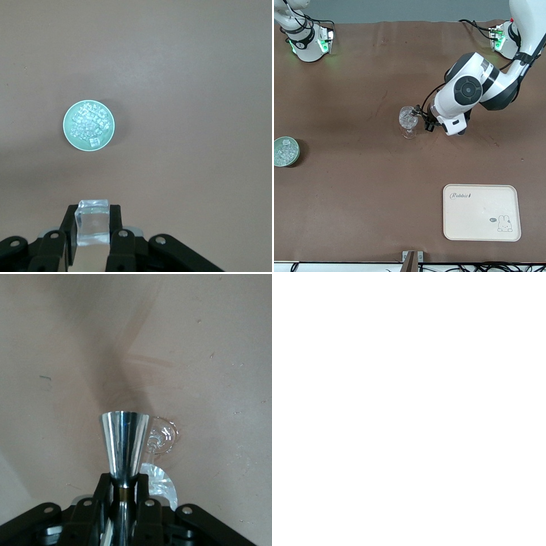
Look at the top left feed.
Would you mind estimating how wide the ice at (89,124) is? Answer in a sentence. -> A grasp on the ice at (89,124) requires a jaw opening of about 9.5 cm.
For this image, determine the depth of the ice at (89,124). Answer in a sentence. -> The camera's distance to the ice at (89,124) comes out to 58.9 cm.
